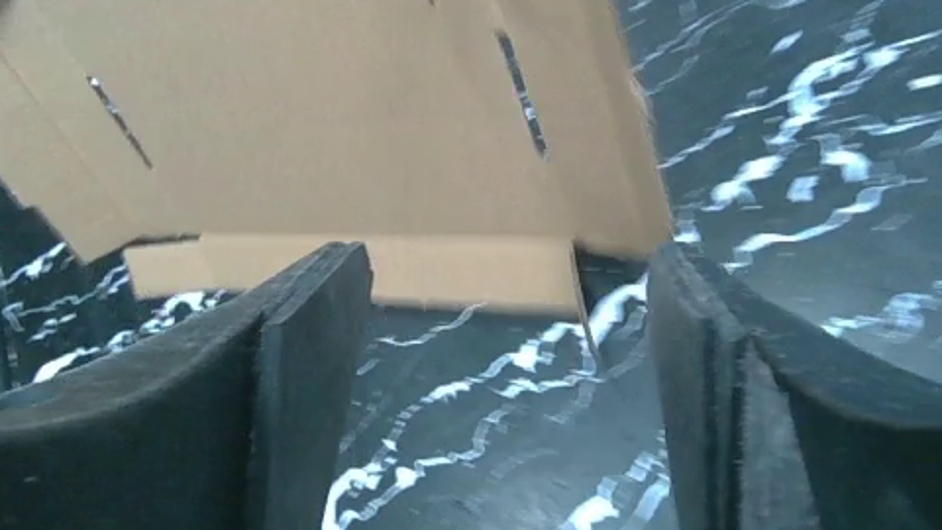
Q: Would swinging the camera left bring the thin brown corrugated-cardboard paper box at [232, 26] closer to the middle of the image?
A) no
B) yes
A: B
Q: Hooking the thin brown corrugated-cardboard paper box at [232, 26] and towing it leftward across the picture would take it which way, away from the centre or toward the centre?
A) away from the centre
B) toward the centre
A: A
